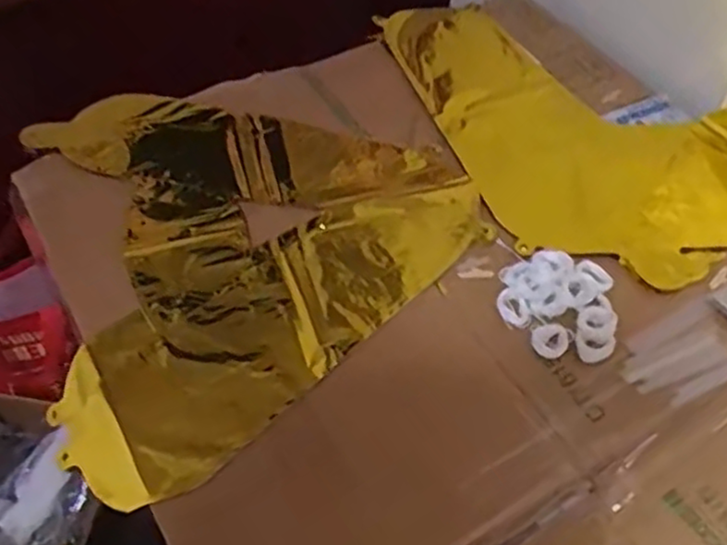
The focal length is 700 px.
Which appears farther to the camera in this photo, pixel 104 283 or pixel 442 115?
pixel 104 283

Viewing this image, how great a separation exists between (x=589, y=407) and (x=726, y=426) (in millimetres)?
88

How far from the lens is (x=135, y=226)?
0.570m

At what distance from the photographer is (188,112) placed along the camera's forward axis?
67.1 centimetres

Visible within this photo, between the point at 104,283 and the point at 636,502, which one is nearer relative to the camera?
the point at 636,502

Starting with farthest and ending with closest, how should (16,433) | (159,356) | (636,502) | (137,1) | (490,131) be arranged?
1. (16,433)
2. (137,1)
3. (490,131)
4. (159,356)
5. (636,502)

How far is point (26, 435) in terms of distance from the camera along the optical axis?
1.015 m

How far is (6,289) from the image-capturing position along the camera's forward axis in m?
1.103

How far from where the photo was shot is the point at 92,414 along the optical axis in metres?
0.490

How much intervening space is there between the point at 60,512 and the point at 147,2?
25.96 inches

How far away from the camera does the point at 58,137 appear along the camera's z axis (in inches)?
26.56

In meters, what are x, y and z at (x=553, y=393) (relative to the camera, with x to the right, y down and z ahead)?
(0.132, 0.085, 0.497)

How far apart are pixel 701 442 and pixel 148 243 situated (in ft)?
1.408

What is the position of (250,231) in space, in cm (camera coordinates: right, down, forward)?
(-9.2, -3.4, 57.3)

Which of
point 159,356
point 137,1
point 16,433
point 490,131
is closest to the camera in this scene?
point 159,356

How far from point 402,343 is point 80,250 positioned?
2.319 feet

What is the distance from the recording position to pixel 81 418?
0.489 metres

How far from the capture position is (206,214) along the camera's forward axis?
0.583 meters

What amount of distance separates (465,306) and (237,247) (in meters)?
0.186

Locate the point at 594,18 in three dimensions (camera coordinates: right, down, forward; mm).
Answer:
(377, -414, 1166)

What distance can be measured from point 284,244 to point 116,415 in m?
0.184

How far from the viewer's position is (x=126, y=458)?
46.7 centimetres

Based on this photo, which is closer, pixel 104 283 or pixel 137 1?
pixel 137 1
